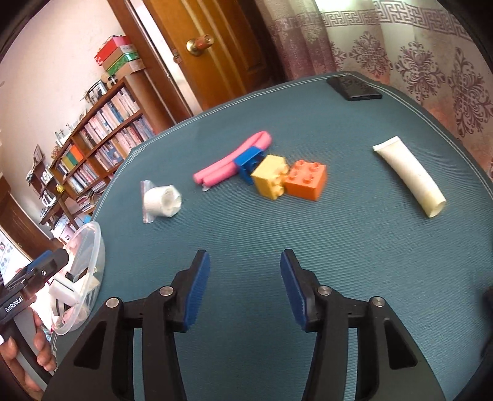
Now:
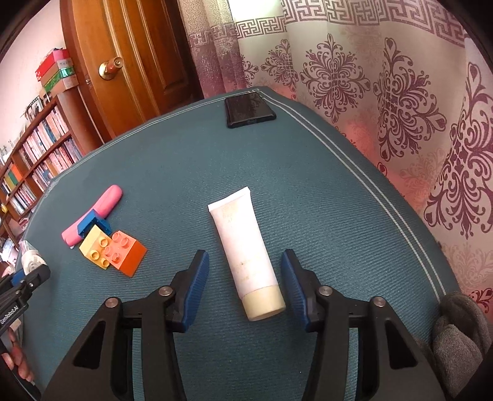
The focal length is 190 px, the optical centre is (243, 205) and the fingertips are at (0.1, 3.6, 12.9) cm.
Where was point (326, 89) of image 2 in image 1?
[416, 78]
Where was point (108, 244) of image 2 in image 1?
[290, 171]
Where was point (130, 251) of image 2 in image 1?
[322, 174]
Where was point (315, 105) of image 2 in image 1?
[408, 90]
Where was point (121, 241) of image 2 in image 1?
[309, 167]
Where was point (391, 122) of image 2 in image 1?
[464, 108]
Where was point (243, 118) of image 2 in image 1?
[358, 94]
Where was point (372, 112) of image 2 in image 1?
[447, 100]
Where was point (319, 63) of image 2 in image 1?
[410, 58]
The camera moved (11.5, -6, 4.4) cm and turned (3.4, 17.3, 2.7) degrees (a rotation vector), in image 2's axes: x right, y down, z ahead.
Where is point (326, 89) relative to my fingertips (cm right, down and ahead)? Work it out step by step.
Same point in image 1: (416, 78)
Lens distortion: too large to triangulate
Depth by eye ≈ 21.7 cm
Right of the camera ≈ 12.0 cm
Down from the camera ≈ -16.8 cm
From the fingertips = (right, down, depth) - fingertips = (12.0, -16.8, 21.7) - (0.1, 3.6, 12.9) = (11.9, -20.4, 8.8) cm
Between the fingers? no
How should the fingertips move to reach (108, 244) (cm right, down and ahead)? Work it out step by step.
Same point in image 1: (290, 171)
Lens distortion: too large to triangulate
Depth by eye ≈ 14.7 cm
Right of the camera ≈ -13.0 cm
Down from the camera ≈ 3.7 cm
From the fingertips = (right, down, depth) - fingertips = (-13.0, 3.7, 14.7) - (0.1, 3.6, 12.9) = (-13.1, 0.1, 1.8) cm
Between the fingers? no
